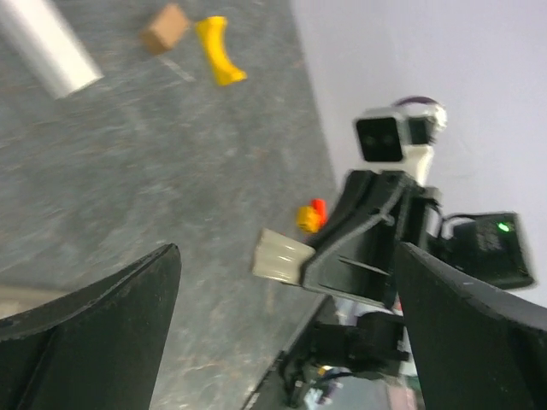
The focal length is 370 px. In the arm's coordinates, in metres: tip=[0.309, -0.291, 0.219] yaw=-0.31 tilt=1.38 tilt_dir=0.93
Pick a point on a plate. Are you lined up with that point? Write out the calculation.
Plate: at (282, 257)
Where the gripper would land if lowered vertically: (28, 282)
Offset right in the image: about 0.043 m
Offset up in the image: about 0.007 m
Image right, in the arm's axes = (cos(yaw), sin(yaw)) = (cos(-0.31), sin(-0.31)) = (0.952, -0.305)
Image up, in the arm's axes = (-sin(yaw), cos(yaw)) = (0.305, 0.952)
Move = offset right * image right + offset up * image up = 0.043 * (0.952, -0.305) + 0.007 * (0.305, 0.952) = (0.043, -0.006) m
Goal = tip + move = (0.309, -0.291) + (0.043, -0.006) = (0.352, -0.297) m
Length of the move = sqrt(0.043^2 + (-0.006)^2) = 0.043 m
Lined up (within 0.02 m)? 0.043 >= 0.02, so no
